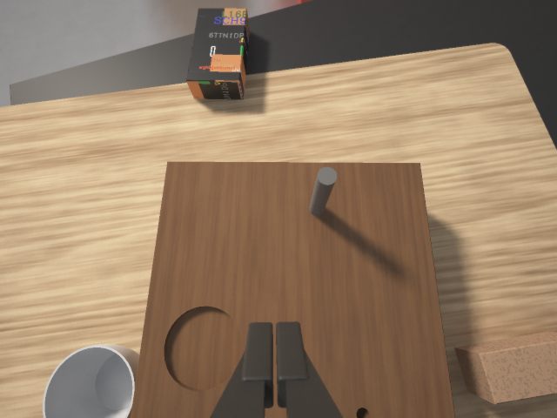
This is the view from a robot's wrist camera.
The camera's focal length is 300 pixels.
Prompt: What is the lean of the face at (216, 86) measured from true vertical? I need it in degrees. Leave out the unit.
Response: 0

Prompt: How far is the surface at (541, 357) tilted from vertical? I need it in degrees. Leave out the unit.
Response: 90

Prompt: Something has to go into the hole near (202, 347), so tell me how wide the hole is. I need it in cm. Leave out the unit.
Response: 4.4

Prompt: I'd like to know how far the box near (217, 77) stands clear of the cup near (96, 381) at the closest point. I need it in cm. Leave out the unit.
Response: 21.0

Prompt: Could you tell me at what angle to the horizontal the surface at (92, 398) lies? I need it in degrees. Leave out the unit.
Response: 68

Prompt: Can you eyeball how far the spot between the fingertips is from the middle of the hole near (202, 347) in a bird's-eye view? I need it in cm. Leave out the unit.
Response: 4.5

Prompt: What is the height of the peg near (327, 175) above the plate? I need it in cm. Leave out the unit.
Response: 5.2

